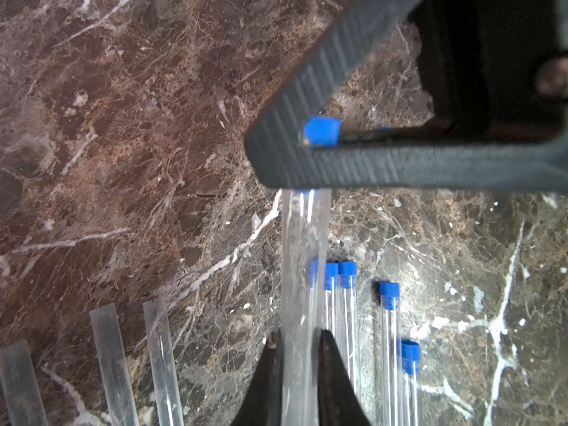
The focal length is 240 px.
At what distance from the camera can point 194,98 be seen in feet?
0.740

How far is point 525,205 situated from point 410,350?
17.9cm

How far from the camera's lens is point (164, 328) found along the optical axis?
0.623 feet

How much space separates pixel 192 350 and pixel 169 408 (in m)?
0.038

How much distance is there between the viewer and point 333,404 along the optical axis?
0.053 metres

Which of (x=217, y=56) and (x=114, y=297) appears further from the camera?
(x=217, y=56)

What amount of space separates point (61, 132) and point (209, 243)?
159 millimetres

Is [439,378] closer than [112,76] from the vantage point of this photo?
Yes

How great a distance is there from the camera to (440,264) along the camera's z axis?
0.683 ft

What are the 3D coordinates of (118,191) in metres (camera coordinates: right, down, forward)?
(-0.139, -0.017, 0.208)

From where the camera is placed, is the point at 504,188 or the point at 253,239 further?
the point at 253,239

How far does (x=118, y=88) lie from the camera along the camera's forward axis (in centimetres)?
22.4

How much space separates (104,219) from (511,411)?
36.5cm

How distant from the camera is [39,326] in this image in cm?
18.8

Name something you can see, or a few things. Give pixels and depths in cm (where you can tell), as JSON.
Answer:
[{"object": "clear test tube", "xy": [301, 258]}, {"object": "blue stopper", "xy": [323, 131], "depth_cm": 5.4}]

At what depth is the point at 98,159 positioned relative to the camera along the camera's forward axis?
21.2 cm

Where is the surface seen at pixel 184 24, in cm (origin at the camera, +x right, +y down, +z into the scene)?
(-9.9, -17.6, 23.9)

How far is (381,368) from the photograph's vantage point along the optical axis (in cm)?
19.1
